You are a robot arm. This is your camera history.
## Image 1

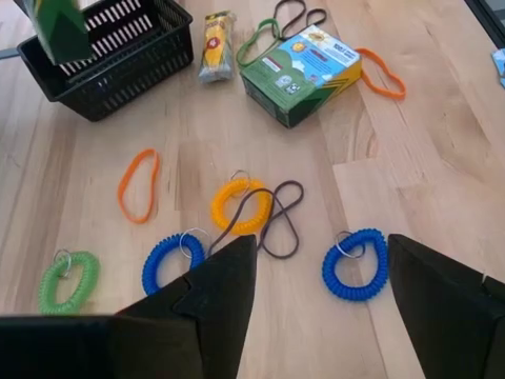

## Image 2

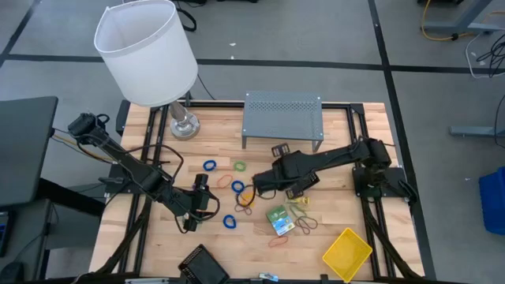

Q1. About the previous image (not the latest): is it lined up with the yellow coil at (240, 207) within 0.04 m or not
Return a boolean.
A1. False

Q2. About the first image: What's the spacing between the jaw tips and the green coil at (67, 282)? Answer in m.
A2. Around 0.263 m.

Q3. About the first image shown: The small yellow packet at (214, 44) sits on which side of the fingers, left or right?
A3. Left.

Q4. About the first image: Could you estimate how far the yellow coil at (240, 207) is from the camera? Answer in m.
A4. Around 0.289 m.

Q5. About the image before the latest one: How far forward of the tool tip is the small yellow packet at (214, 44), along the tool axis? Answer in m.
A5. Around 0.287 m.

